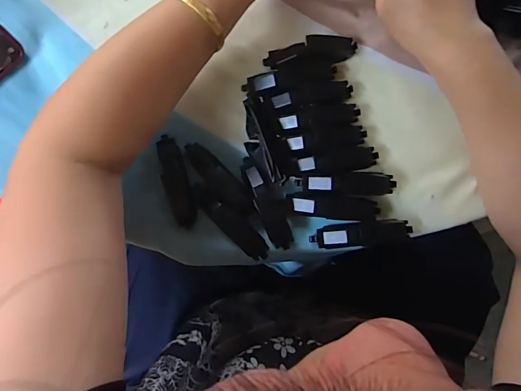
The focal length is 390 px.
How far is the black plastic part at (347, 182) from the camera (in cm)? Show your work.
Edges: (300, 184), (396, 184)
Actual size ≈ 8.0 cm
Apparent size = 396 - 300 = 96 px
Distance = focal length × actual size / apparent size = 390 × 8.0 / 96 = 32.5 cm
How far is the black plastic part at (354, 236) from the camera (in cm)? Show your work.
Edges: (310, 239), (412, 230)
Actual size ≈ 8.3 cm
Apparent size = √((412 - 310)² + (239 - 230)²) = 102 px
Distance = focal length × actual size / apparent size = 390 × 8.3 / 102 = 31.7 cm
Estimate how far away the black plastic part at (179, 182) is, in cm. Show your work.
Edges: (163, 134), (188, 230)
Actual size ≈ 8.2 cm
Apparent size = √((188 - 163)² + (230 - 134)²) = 99 px
Distance = focal length × actual size / apparent size = 390 × 8.2 / 99 = 32.3 cm
